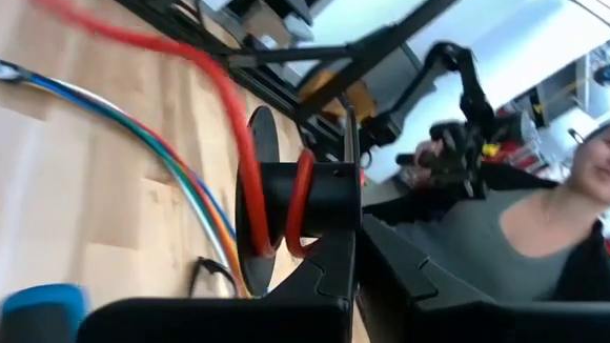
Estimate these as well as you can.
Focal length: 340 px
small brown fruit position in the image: Can't see any small brown fruit.
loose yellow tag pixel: Not found.
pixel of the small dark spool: 312,195
